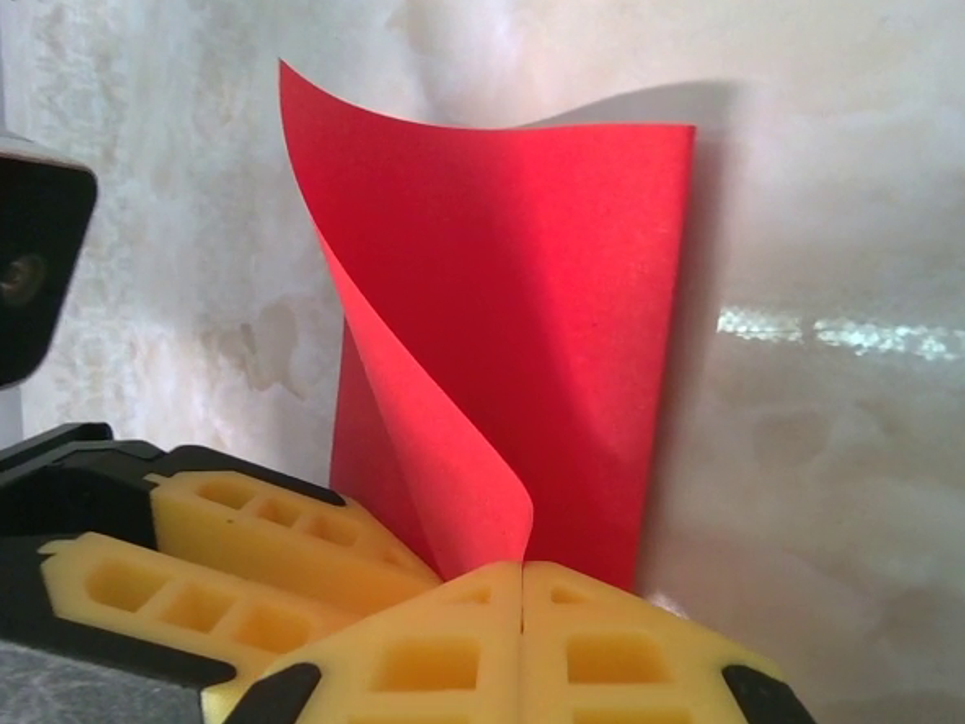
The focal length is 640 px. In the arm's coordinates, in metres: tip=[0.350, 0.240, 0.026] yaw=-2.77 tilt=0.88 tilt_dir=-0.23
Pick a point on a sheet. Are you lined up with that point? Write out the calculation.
Sheet: at (556, 281)
Where the gripper would land if lowered vertically: (578, 574)
Gap right in the picture ≈ -0.002 m
Gap up in the picture ≈ 0.046 m
Picture right, in the arm's axes = (cos(yaw), sin(yaw)) = (cos(-2.77), sin(-2.77)) = (-0.932, -0.363)
Picture up, in the arm's axes = (-sin(yaw), cos(yaw)) = (0.363, -0.932)
Move = gap right × picture right + gap up × picture up = -0.002 × (-0.932, -0.363) + 0.046 × (0.363, -0.932) = (0.019, -0.042) m
Goal = tip + move = (0.350, 0.240) + (0.019, -0.042) = (0.369, 0.198) m
Length of the move = √(0.019² + (-0.042)²) = 0.046 m
Lined up (within 0.02 m)? 0.046 ≥ 0.02, so no
